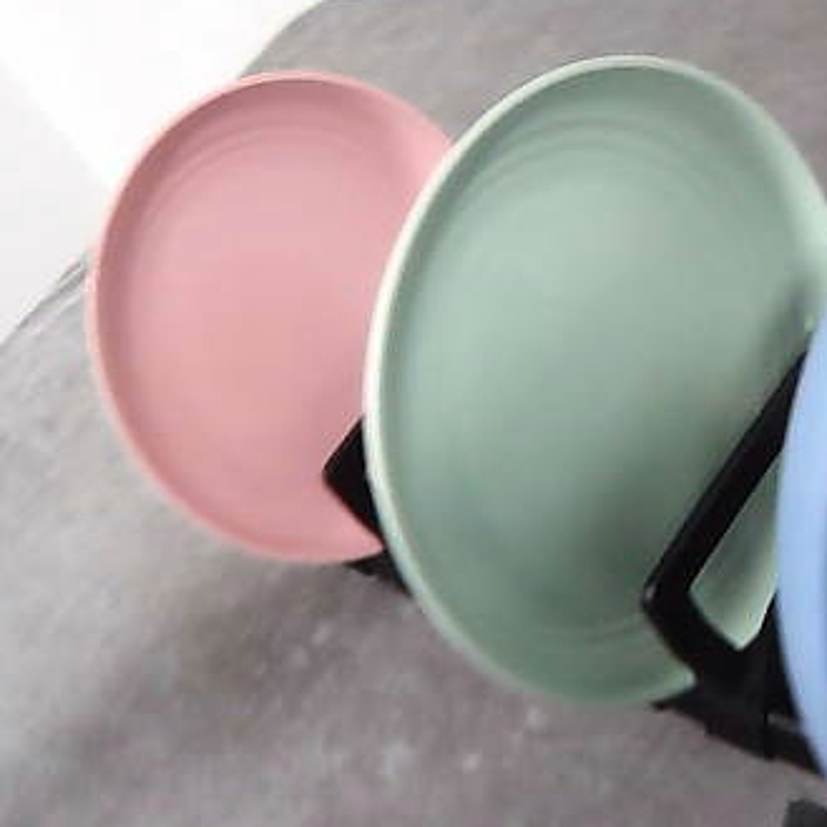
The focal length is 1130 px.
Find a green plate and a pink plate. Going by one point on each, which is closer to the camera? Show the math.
Green plate: pixel (612, 270), depth ≈ 37.0 cm
Pink plate: pixel (250, 235), depth ≈ 47.9 cm
Comparison: 37.0 < 47.9
Closer to the camera: green plate
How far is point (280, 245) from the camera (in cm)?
48.5
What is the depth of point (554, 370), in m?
0.36
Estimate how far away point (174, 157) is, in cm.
45.3
